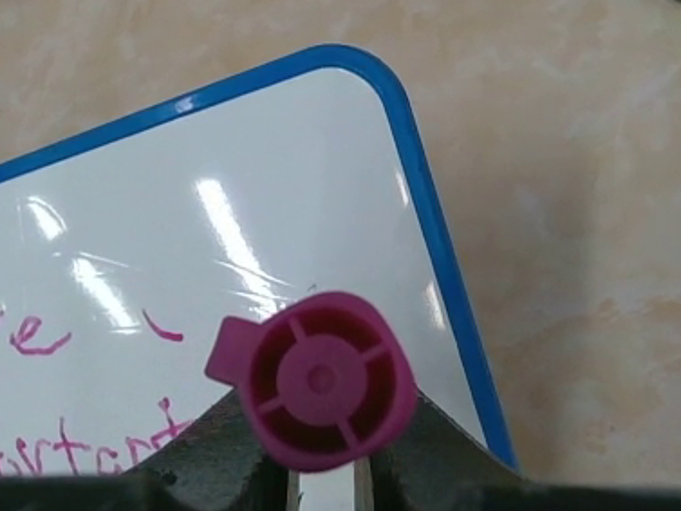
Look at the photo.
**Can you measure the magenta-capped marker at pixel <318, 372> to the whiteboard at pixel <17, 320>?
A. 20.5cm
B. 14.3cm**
A. 20.5cm

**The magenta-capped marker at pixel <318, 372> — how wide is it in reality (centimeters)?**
1.7cm.

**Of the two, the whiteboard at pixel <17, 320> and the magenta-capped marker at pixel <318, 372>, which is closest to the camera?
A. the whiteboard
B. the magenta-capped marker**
B. the magenta-capped marker

